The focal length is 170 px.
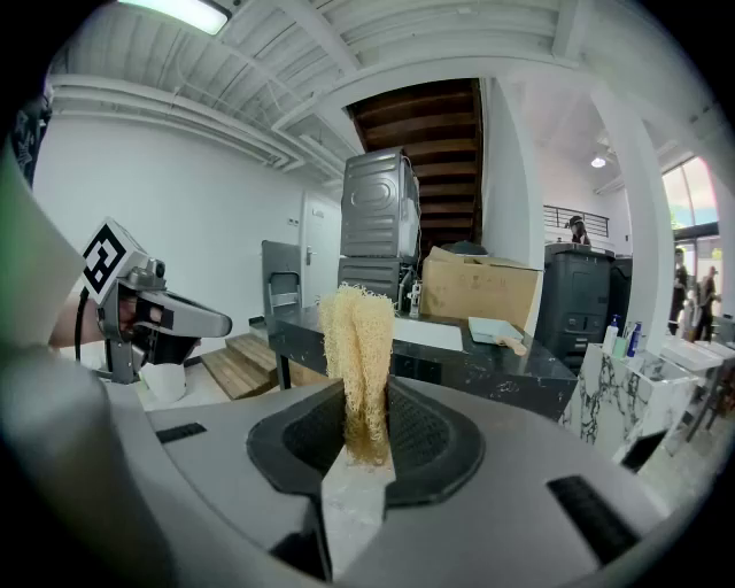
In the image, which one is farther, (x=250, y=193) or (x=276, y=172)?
(x=276, y=172)

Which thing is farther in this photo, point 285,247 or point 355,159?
point 285,247

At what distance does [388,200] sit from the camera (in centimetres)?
114.6

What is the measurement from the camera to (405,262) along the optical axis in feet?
4.093

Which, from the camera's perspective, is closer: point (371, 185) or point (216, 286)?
point (371, 185)

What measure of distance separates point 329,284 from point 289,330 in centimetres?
292.3

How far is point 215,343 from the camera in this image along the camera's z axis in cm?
163.0

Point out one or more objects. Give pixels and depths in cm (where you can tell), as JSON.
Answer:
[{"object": "yellow loofah scrubber", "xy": [360, 357], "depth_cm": 9.7}, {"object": "pan", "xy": [498, 331]}]

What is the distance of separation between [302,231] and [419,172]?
6.597 ft

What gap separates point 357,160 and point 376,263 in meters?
0.874

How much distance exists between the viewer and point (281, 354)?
25.37 inches

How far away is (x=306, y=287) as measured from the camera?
2934mm

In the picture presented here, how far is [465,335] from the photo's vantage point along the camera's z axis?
55.6 cm

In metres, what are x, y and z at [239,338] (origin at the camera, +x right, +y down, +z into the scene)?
(-1.639, 0.577, 1.848)

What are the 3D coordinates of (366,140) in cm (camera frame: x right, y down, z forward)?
(-2.8, -174.1, 160.8)

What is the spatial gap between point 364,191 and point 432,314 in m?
1.019

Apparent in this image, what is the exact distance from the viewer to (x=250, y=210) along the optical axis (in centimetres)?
193.3

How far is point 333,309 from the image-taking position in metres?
0.105
